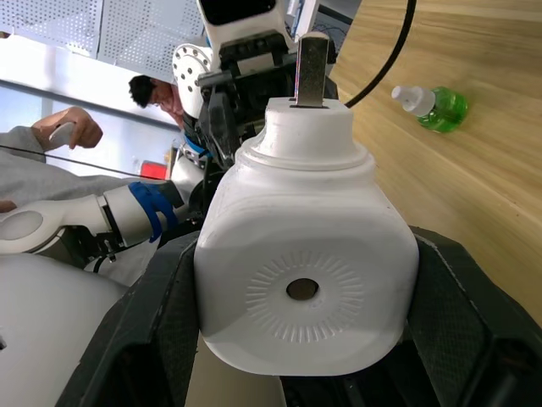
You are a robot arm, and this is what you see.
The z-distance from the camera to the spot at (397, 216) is 79 mm.
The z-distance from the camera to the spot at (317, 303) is 87 mm.
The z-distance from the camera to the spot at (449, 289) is 68 mm.
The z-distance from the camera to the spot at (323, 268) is 81 mm.
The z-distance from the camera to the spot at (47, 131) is 807 mm.
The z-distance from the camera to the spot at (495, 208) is 296 mm.
